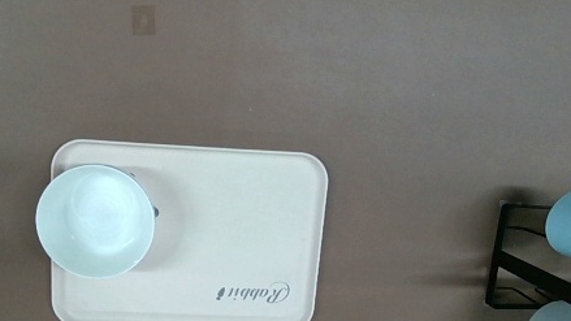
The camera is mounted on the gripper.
Between the light blue cup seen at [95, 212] and the image centre, which has the larger pixel x-coordinate, the centre or the object? Answer: the centre
Suppose someone pokes the light blue cup so it slides left in the picture; does it go toward the centre or away from the centre of the frame? Answer: away from the centre
